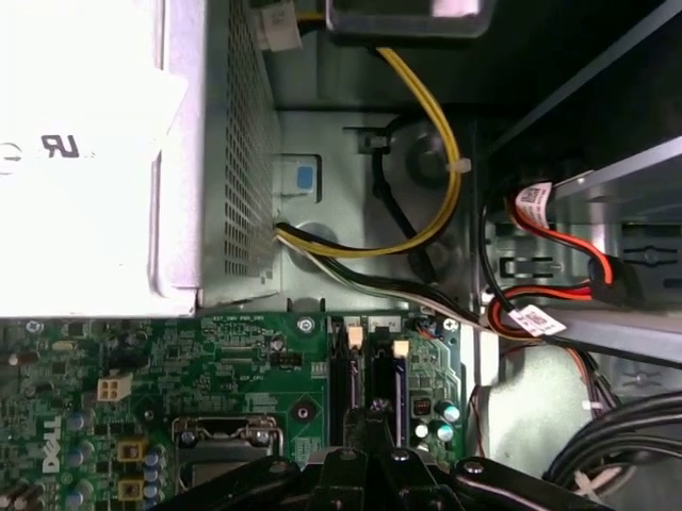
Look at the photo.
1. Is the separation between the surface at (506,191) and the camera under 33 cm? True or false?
true
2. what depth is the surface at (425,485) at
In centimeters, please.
8.8
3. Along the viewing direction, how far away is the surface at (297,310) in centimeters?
21.8
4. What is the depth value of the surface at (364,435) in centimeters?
12.6
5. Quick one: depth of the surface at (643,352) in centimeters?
10.9
